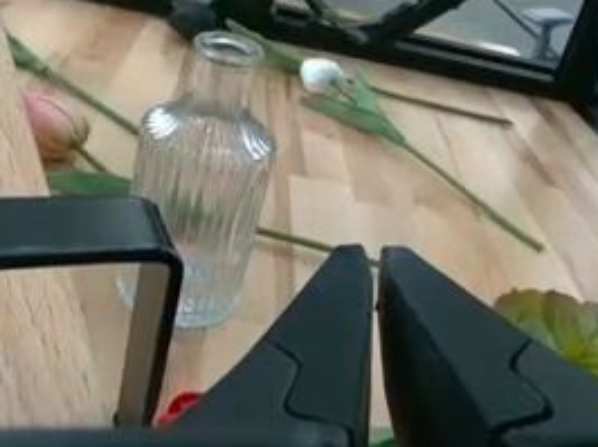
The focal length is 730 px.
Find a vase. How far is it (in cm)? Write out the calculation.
Location: (205, 144)
Edge pixels: (136, 169), (265, 188)
Span in the image = √((265 − 136)² + (188 − 169)²) = 130 px
Physical span ≈ 6.4 cm
Depth = focal length × physical span / span in the image = 730 × 6.4 / 130 = 35.9 cm
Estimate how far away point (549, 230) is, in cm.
55.3
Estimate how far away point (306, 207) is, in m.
0.480
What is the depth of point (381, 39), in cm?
81.7
